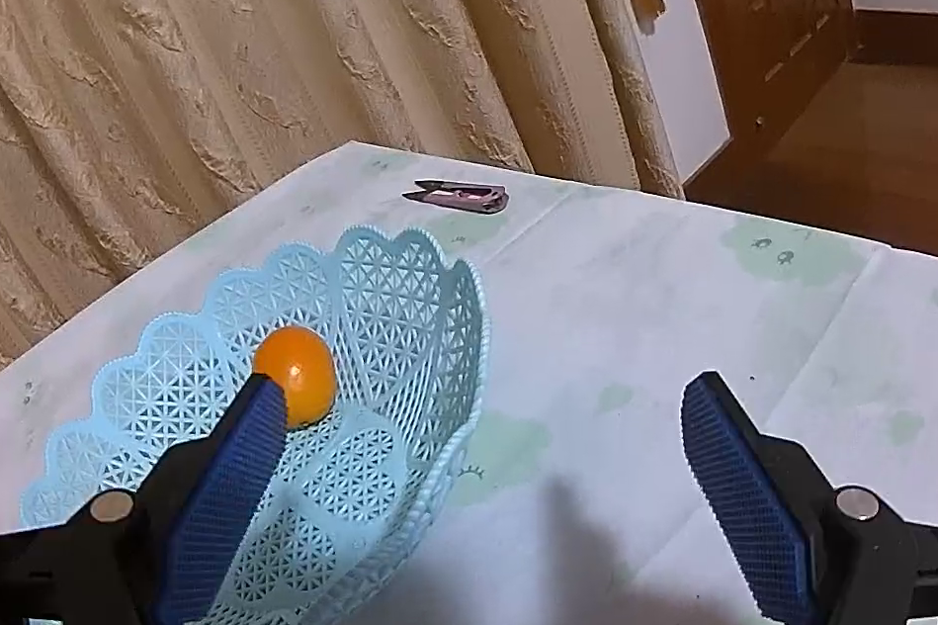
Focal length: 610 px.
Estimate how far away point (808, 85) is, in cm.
172.3
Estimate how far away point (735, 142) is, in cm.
150.6
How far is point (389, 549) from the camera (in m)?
0.13
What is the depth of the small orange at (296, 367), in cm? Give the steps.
True size ≈ 4.2 cm
Endpoints: (273, 330), (325, 414)
Size in pixels = √((325 - 273)² + (414 - 330)²) = 99 px
Distance = focal length × true size / size in pixels = 610 × 4.2 / 99 = 25.9 cm
